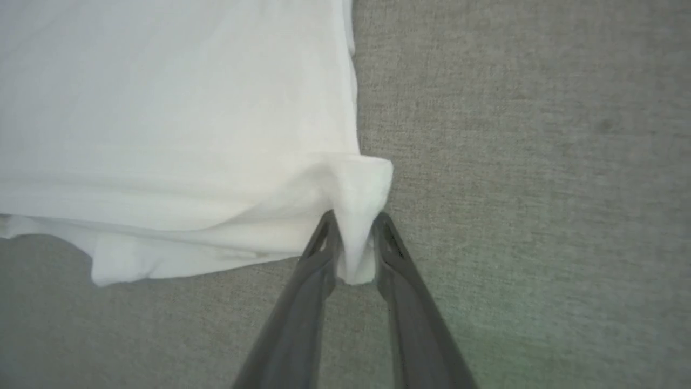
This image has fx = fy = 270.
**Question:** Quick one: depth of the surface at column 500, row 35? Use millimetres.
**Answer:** 103

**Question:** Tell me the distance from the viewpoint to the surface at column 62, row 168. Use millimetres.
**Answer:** 150

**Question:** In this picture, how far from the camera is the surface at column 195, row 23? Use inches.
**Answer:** 5.6

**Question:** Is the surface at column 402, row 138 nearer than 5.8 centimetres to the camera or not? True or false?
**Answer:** False

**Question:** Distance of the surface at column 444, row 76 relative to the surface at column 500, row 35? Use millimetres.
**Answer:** 26

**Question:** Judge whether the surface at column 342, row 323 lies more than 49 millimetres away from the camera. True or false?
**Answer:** True

